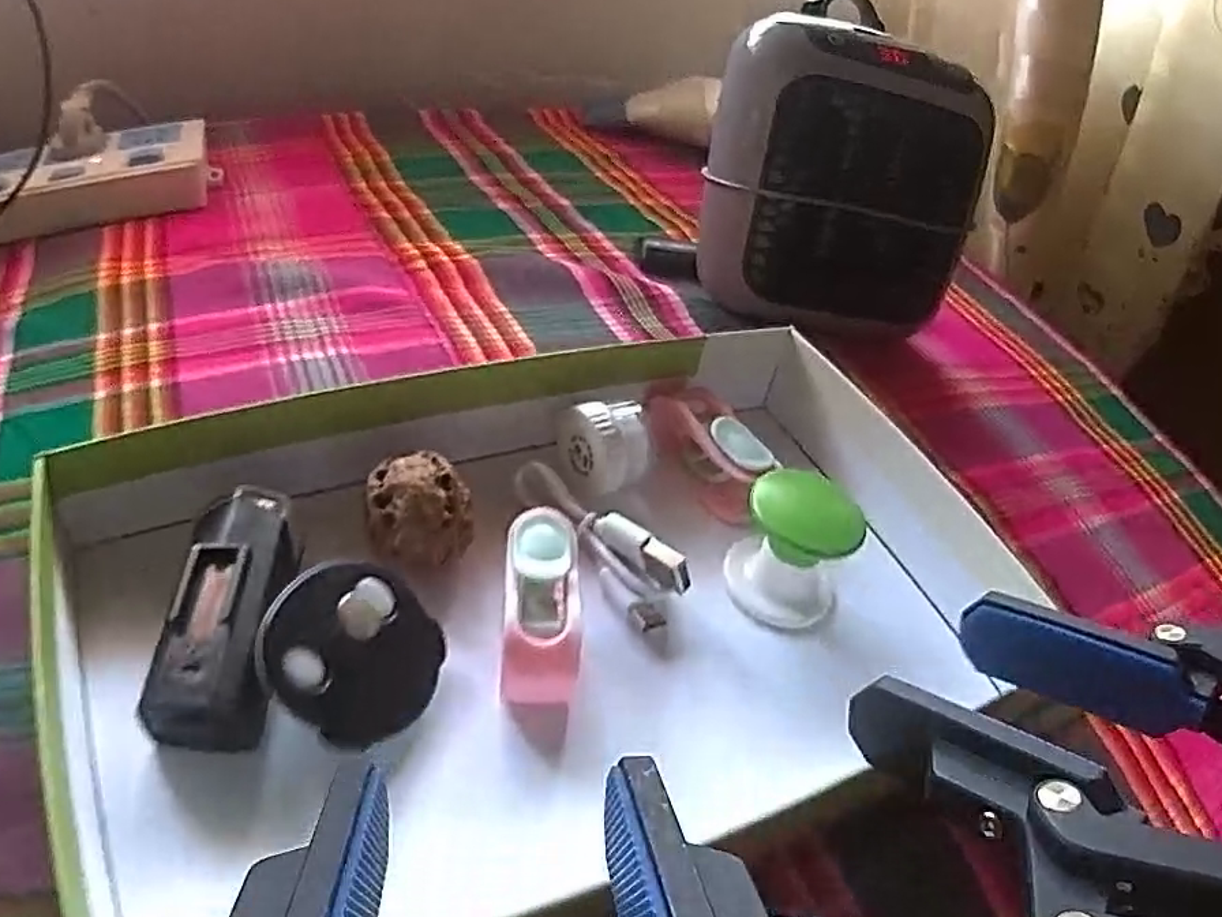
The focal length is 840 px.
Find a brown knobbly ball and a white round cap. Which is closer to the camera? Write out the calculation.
Brown knobbly ball: pixel (419, 505), depth ≈ 20.7 cm
White round cap: pixel (603, 448), depth ≈ 23.3 cm
Depths: 20.7 < 23.3
Closer to the camera: brown knobbly ball
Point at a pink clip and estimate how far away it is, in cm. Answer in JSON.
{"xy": [542, 618], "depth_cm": 19.5}
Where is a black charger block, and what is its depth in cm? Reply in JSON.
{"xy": [214, 625], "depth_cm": 18.1}
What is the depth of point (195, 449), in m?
0.214
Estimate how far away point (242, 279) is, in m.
0.321
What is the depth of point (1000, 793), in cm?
11.4
